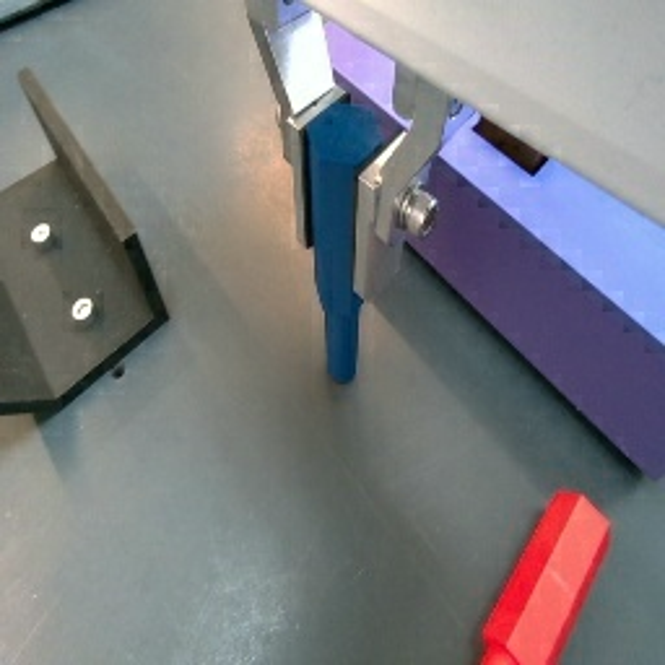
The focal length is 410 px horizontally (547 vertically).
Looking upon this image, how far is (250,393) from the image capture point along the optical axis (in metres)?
0.192

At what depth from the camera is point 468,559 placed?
0.163 metres

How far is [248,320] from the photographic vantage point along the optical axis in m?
0.208

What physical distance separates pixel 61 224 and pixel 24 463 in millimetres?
102

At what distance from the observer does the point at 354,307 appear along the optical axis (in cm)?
15.6

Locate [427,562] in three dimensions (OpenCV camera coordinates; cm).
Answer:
(4.1, 7.0, 16.2)

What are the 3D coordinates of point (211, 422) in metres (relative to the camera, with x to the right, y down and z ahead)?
(-0.052, 0.031, 0.185)

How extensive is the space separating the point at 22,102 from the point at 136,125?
0.280 ft

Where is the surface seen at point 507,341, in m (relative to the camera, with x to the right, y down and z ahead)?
(0.093, 0.004, 0.206)

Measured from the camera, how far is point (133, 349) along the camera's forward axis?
200mm

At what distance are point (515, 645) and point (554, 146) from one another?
0.125 metres

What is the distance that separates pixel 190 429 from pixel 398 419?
0.095 meters

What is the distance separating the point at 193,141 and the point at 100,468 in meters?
0.166

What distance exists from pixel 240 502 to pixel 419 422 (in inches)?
3.32

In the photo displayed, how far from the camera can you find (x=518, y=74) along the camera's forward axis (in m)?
0.063

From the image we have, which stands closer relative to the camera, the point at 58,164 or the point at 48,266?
the point at 48,266

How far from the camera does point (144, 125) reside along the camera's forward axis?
10.67 inches

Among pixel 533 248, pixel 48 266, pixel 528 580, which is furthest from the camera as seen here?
pixel 48 266

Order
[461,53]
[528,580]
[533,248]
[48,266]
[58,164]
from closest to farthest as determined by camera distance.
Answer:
[461,53] < [528,580] < [533,248] < [48,266] < [58,164]

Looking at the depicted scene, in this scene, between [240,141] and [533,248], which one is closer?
[533,248]

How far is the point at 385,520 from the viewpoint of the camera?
0.169m

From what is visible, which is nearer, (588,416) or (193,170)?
(588,416)

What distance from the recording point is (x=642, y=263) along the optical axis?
15.9 centimetres
